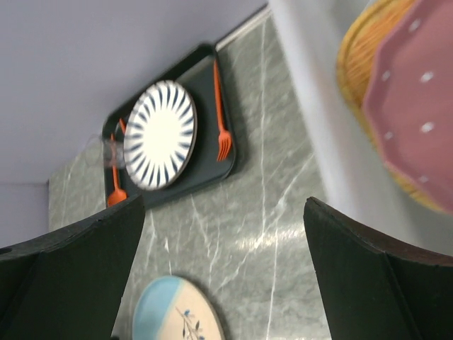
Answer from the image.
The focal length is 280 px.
Considering only the vertical axis of the image, is the pink plate at 408,103 down or up from the woven plate at 364,37?
down
gripper too close to the pink plate at 408,103. which way should it move sideways, left or right?
left
Along the image's horizontal axis, which side of the woven plate at 364,37 do the jaws fall on?
left
Would the fingertips overshoot the level of the pink plate at 408,103 were the gripper moved 200 millimeters forward along its axis?
yep
